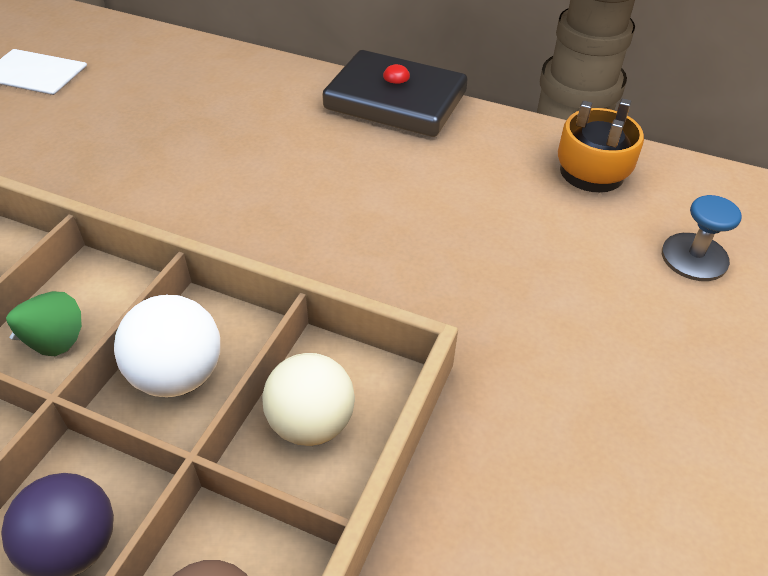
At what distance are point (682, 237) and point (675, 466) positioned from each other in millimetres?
277

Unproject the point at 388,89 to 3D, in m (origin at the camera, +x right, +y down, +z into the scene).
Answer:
(0.006, -0.252, 0.907)

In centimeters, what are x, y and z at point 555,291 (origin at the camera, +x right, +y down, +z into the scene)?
(17.3, 0.4, 72.0)

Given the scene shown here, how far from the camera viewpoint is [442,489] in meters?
0.57

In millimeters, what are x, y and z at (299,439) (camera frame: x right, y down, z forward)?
(-65, 117, 551)

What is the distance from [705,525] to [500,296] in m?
0.27

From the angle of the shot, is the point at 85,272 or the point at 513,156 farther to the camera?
the point at 513,156

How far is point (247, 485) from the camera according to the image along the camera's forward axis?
0.52m

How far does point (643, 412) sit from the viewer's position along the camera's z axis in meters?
0.62

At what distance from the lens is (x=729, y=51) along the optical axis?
1917 millimetres

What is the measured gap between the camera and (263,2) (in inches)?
94.70

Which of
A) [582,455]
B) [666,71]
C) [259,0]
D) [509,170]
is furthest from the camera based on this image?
[259,0]

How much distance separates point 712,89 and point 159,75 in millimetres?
1623

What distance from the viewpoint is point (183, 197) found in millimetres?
809

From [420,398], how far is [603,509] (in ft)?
0.55

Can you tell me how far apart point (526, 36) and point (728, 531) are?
71.98 inches

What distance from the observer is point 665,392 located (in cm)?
63.9

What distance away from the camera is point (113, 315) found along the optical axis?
2.220 ft

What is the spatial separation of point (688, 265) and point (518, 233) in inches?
6.93

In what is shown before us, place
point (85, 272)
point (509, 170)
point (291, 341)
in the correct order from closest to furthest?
point (291, 341)
point (85, 272)
point (509, 170)

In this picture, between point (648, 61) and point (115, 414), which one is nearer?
point (115, 414)

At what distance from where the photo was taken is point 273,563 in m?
0.52
